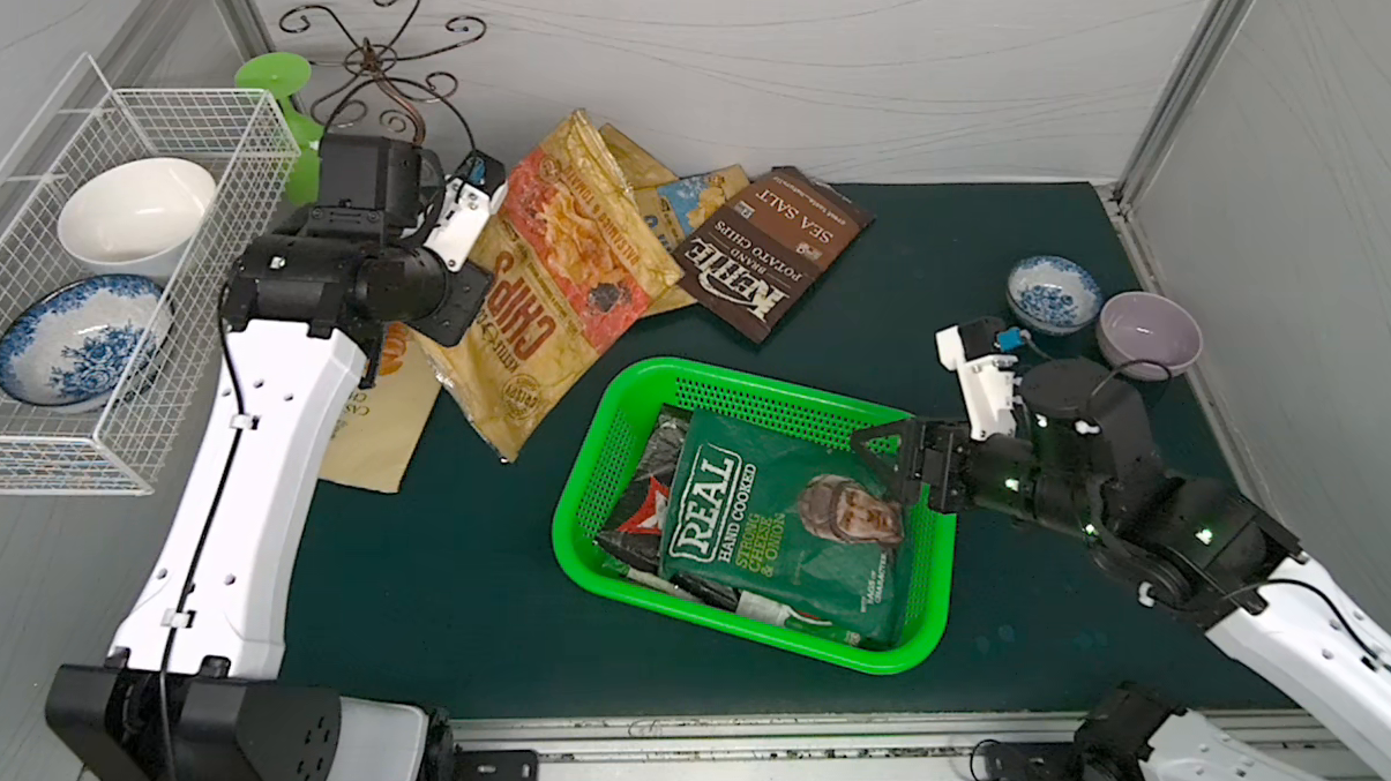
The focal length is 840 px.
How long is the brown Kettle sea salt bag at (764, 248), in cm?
27.9
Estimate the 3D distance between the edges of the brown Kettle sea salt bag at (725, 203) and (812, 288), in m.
0.17
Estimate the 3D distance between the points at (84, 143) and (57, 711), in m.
0.53
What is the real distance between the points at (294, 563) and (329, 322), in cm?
12.9
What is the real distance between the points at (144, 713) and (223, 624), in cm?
8.6
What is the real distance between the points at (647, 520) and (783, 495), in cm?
14.7
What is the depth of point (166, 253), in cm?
66.1
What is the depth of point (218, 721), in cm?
37.7
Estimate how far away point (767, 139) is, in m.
1.22
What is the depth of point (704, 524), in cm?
86.4
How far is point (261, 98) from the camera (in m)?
0.76
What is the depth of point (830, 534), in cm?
86.2
